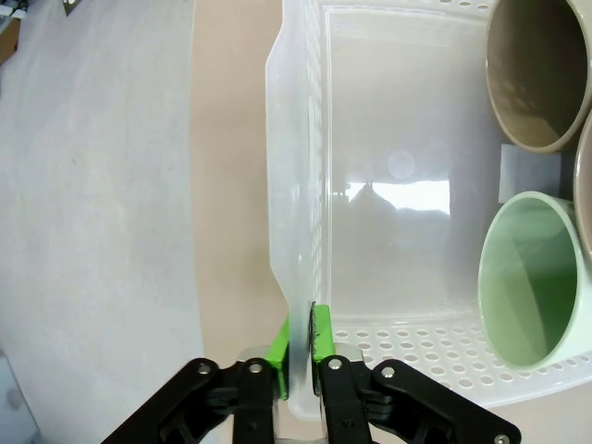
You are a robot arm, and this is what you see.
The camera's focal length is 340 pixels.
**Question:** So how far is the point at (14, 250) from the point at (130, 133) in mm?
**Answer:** 864 mm.

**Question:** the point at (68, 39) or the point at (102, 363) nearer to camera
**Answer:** The point at (68, 39).

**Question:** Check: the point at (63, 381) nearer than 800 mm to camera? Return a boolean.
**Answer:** False

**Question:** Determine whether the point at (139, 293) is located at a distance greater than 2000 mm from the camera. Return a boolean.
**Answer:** False

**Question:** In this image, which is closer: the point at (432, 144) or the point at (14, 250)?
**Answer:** The point at (432, 144).

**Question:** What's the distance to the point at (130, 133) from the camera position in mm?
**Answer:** 973 mm.

